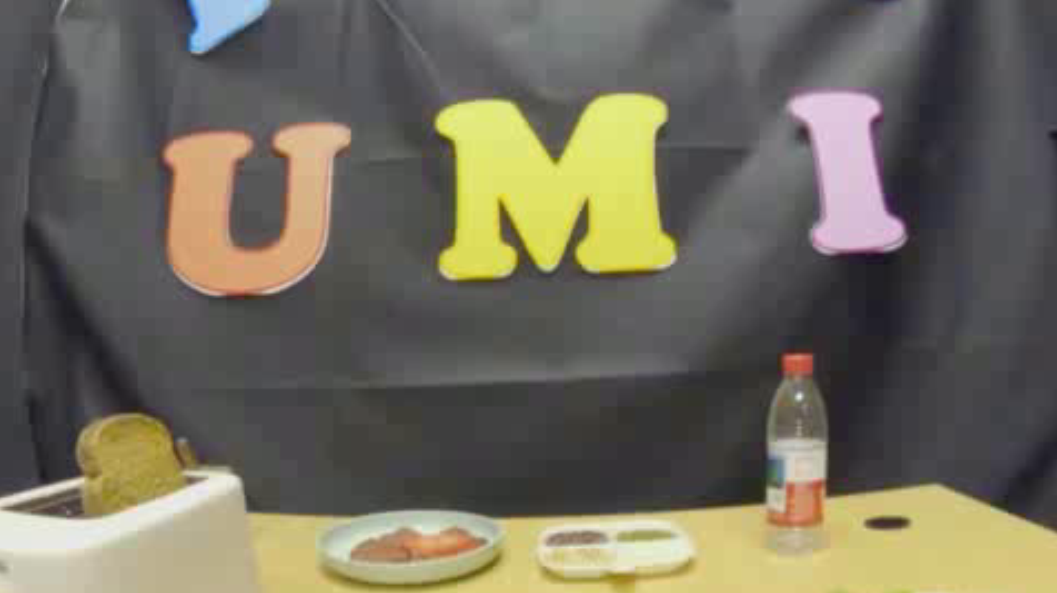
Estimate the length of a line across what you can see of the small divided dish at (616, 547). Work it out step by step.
Actual size ≈ 16.2 cm
Edges: (536, 555), (693, 544)
Apparent size = √((693 − 536)² + (555 − 544)²) = 157 px
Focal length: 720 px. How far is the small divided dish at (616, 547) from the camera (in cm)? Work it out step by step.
Distance = focal length × actual size ÷ apparent size = 720 × 16.2 ÷ 157 = 74.3 cm
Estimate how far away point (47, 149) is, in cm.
88.4
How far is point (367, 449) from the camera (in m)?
1.003
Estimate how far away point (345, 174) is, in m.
1.026
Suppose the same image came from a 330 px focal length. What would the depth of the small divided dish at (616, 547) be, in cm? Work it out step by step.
Distance = focal length × actual size ÷ apparent size = 330 × 16.2 ÷ 157 = 34.1 cm
